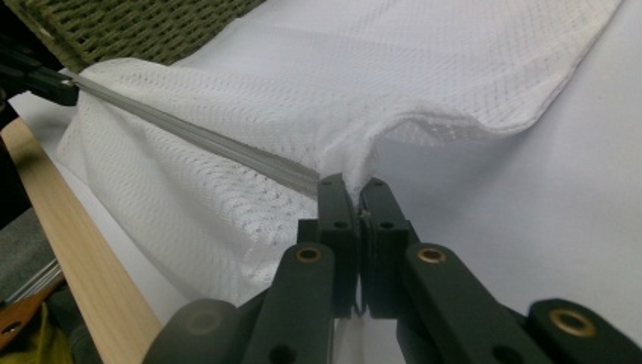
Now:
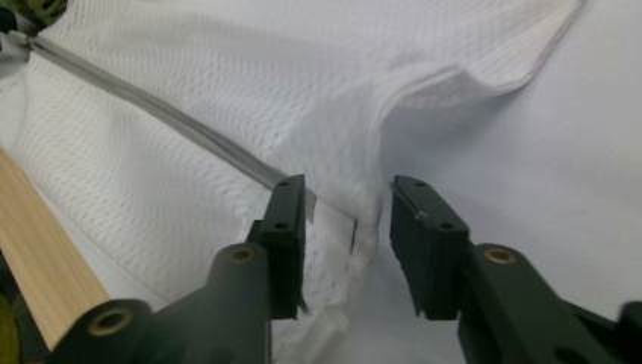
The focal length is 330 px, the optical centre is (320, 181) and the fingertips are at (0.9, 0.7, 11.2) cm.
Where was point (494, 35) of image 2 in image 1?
[499, 93]
